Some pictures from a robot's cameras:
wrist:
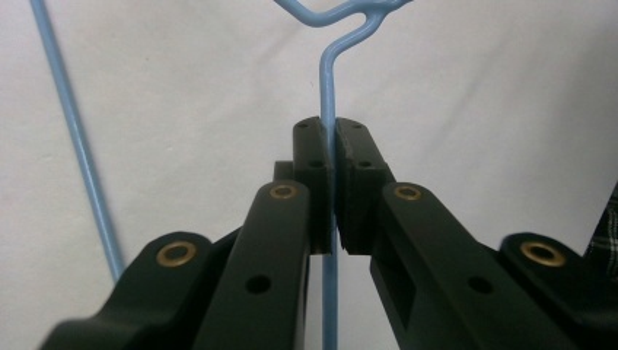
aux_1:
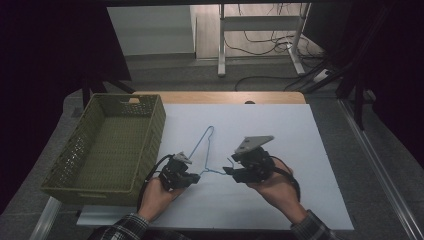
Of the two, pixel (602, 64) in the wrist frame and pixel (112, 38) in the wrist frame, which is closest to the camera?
pixel (112, 38) in the wrist frame

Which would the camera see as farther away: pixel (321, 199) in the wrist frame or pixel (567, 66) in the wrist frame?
pixel (567, 66) in the wrist frame

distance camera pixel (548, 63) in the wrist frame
7.7 inches

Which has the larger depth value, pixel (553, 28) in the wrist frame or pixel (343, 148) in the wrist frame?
pixel (553, 28) in the wrist frame

